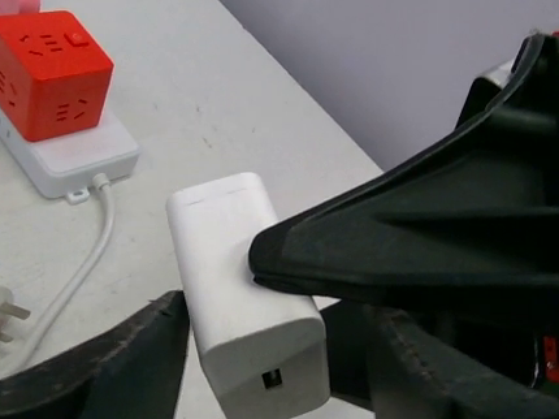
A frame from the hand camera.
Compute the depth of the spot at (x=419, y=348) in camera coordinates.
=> About 9.7 centimetres
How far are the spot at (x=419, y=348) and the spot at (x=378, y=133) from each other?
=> About 56.6 centimetres
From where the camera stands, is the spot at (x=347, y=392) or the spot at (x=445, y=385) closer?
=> The spot at (x=445, y=385)
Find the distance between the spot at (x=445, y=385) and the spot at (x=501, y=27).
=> About 53.1 centimetres
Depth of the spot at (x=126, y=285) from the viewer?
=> About 36.5 centimetres
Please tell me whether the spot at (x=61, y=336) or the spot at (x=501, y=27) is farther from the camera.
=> The spot at (x=501, y=27)
